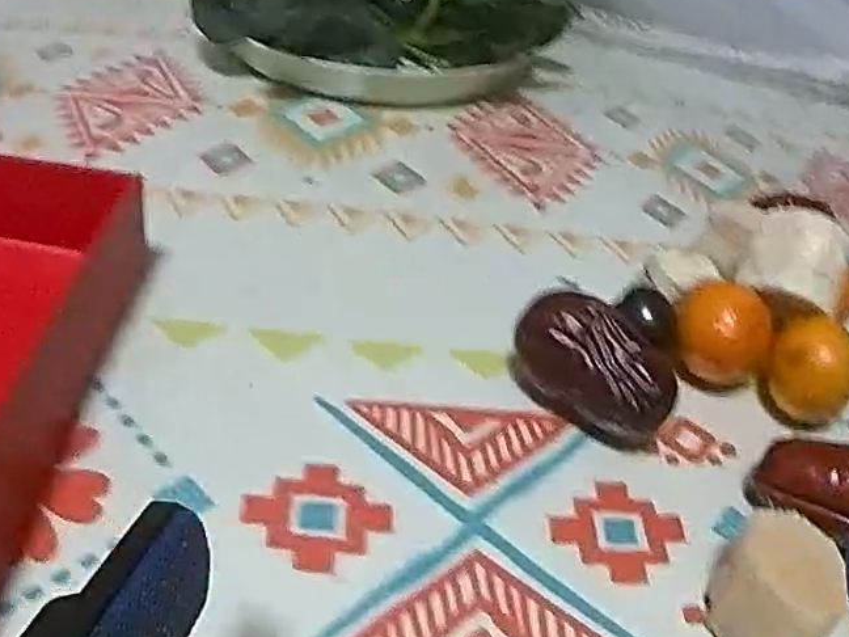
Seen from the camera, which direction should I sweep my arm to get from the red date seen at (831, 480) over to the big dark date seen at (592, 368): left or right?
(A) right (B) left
(B) left
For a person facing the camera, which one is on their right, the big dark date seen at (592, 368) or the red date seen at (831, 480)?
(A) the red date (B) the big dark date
(B) the big dark date
